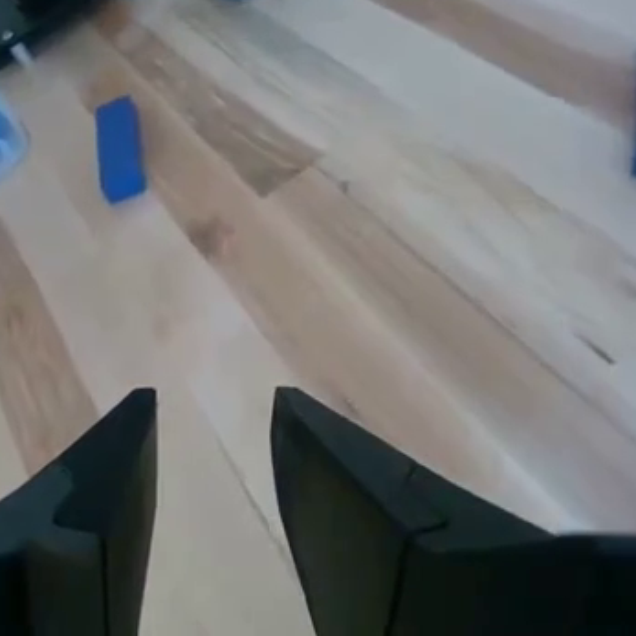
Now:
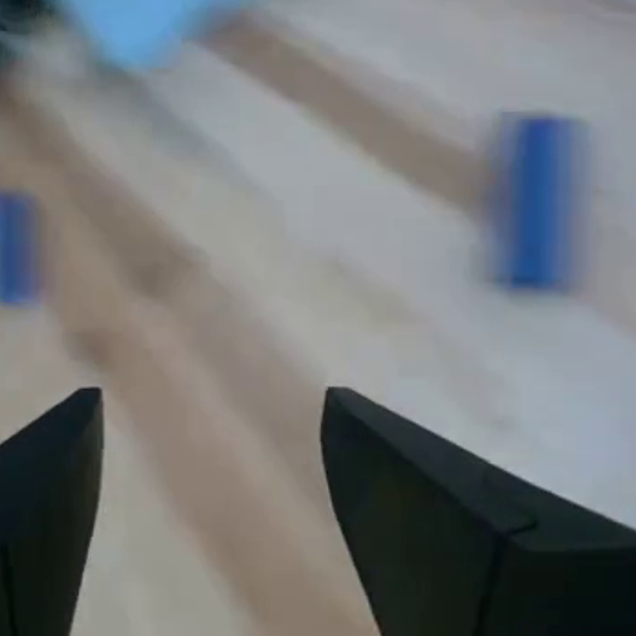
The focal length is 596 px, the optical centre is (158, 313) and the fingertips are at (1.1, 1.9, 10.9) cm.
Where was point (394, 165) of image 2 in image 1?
[535, 76]
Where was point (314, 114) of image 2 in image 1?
[444, 33]
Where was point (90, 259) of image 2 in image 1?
[202, 161]
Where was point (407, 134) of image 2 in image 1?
[549, 49]
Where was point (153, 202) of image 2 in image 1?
[269, 111]
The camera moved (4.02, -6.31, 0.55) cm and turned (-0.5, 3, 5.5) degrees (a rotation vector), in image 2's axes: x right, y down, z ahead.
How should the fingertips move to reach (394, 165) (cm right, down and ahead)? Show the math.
In image 1: (535, 76)
Lens distortion: small
Without the rotation = (535, 76) rotated by (0.5, -3, -5.5) degrees = (470, 44)
Disparity in y = 44 - 165 = -121 px
Pixels from centre = 44 - 313 = -269 px
Depth = (focal length × move down - pixels from centre × move ahead) / disparity = (596 × (-6.31) - (-269) × 0.55) / (-121) = (-3760.76 - (-147.95)) / (-121) = -3612.81 / (-121) = 29.9 cm
Right of the camera = (x - centre x) × depth / focal length = (394 - 158) × 29.9 / 596 = 11.8 cm
Down from the camera = (y - centre y) × depth / focal length = (165 - 313) × 29.9 / 596 = -7.4 cm
Offset = (right, down, depth) - fingertips = (11.8, -7.4, 29.9) - (1.1, 1.9, 10.9) = (10.7, -9.3, 19.0) cm
Between the fingers? no
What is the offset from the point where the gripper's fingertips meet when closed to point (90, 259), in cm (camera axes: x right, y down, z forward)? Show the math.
In image 1: (202, 161)
Lens distortion: small
Without the rotation = (202, 161) rotated by (0.5, -3, -5.5) degrees = (156, 154)
Disparity in y = 154 - 259 = -105 px
Pixels from centre = 154 - 313 = -159 px
Depth = (focal length × move down - pixels from centre × move ahead) / disparity = (596 × (-6.31) - (-159) × 0.55) / (-105) = (-3760.76 - (-87.45)) / (-105) = -3673.31 / (-105) = 35.0 cm
Right of the camera = (x - centre x) × depth / focal length = (90 - 158) × 35.0 / 596 = -4.0 cm
Down from the camera = (y - centre y) × depth / focal length = (259 - 313) × 35.0 / 596 = -3.2 cm
Offset = (right, down, depth) - fingertips = (-4.0, -3.2, 35.0) - (1.1, 1.9, 10.9) = (-5.1, -5.1, 24.1) cm
Between the fingers? no
